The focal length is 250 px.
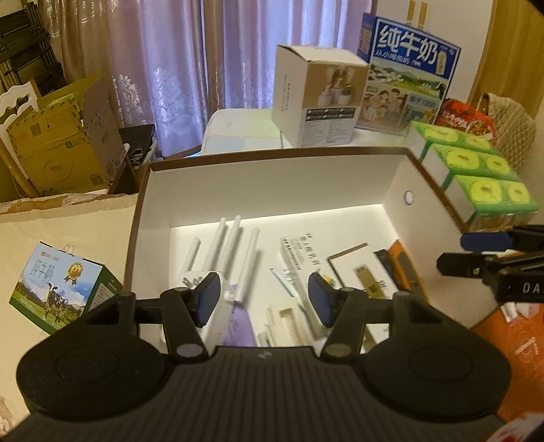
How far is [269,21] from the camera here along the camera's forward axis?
40.49 inches

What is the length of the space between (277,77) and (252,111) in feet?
0.451

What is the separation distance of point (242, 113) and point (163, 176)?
36.1 centimetres

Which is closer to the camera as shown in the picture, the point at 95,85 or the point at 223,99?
the point at 95,85

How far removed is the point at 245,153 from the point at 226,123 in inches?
11.87

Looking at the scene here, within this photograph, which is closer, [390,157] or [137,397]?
[137,397]

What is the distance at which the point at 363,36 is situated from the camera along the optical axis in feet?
1.378

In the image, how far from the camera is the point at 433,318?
0.220 feet

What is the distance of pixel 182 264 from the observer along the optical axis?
314 millimetres

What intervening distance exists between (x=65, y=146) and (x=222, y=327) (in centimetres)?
89.0

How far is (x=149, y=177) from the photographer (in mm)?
259

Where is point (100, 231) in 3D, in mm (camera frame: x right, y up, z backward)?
(-517, -51, -681)

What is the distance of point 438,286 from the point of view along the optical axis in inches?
10.51

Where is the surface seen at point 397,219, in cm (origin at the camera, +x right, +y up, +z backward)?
(20.6, -0.7, -35.6)

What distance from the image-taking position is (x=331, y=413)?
3.9cm

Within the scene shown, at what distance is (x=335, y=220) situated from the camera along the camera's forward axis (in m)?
0.371

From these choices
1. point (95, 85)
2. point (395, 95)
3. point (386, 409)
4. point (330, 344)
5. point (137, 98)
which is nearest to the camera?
point (386, 409)

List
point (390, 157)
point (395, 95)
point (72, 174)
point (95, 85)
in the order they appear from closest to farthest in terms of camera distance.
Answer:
point (390, 157)
point (395, 95)
point (95, 85)
point (72, 174)

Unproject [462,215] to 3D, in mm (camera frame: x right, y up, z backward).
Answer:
(307, 1, -306)

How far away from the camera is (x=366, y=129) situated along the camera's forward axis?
559 mm

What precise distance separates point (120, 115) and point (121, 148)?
0.553m

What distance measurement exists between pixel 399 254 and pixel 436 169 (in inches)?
7.17

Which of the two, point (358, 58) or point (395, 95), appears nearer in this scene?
point (358, 58)
